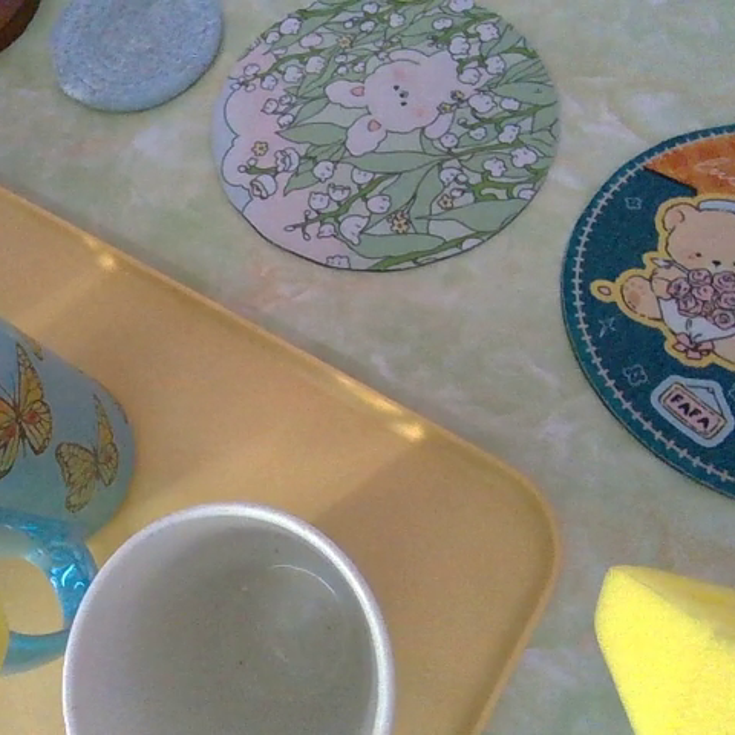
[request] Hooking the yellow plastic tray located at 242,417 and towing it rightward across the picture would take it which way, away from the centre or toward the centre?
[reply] toward the centre
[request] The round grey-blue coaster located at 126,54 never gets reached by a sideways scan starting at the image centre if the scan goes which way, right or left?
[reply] right
